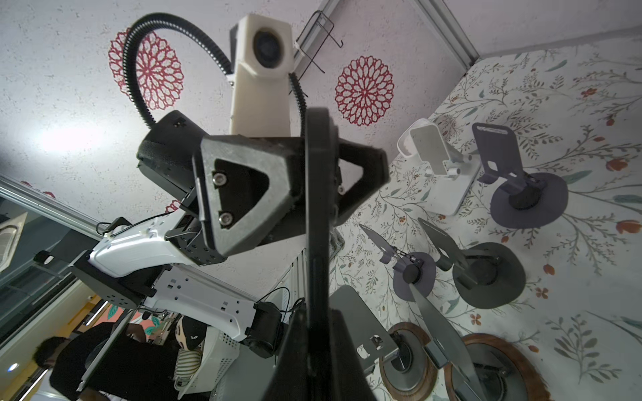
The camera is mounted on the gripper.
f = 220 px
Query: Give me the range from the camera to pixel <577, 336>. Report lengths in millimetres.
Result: About 215mm.
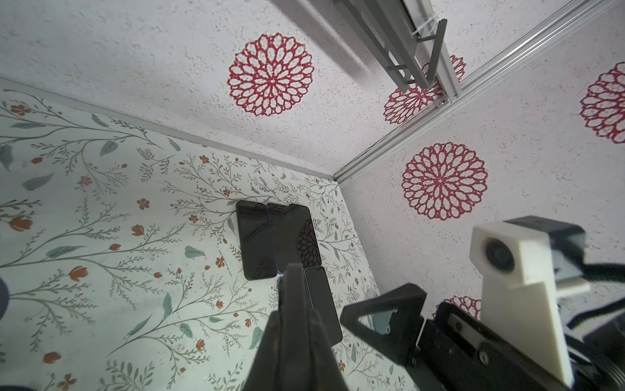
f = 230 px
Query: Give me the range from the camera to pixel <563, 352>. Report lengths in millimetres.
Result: About 137mm.
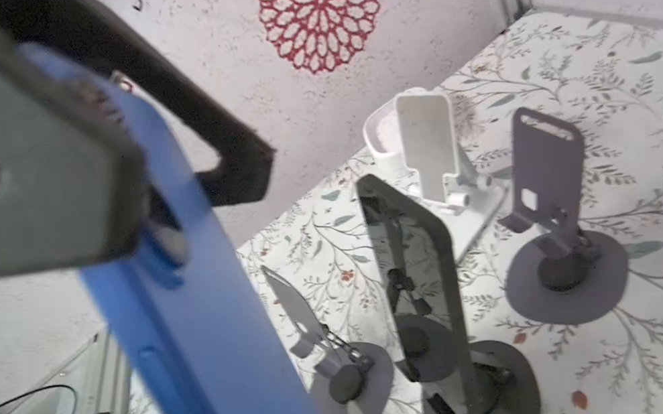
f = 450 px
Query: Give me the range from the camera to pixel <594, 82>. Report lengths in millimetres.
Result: About 482mm.
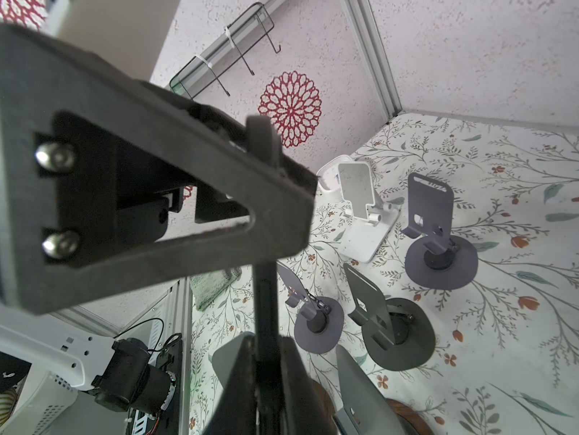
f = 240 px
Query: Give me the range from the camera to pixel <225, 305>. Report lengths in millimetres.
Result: About 539mm.
